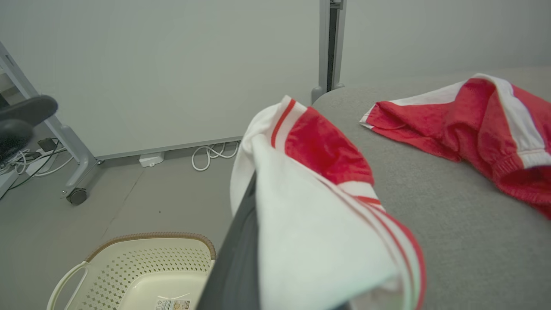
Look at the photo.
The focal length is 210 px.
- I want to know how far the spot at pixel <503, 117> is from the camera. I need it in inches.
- Somewhere near 7.5 in.
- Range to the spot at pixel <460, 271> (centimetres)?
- The depth is 16.5 cm.
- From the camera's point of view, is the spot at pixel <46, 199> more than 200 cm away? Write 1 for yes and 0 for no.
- 0
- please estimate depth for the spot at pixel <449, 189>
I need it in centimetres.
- The camera is 21.6 cm from the spot at pixel <449, 189>.
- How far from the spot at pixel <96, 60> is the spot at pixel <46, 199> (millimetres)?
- About 636 mm apart.
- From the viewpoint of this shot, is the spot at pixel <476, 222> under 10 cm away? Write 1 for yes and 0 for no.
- 0
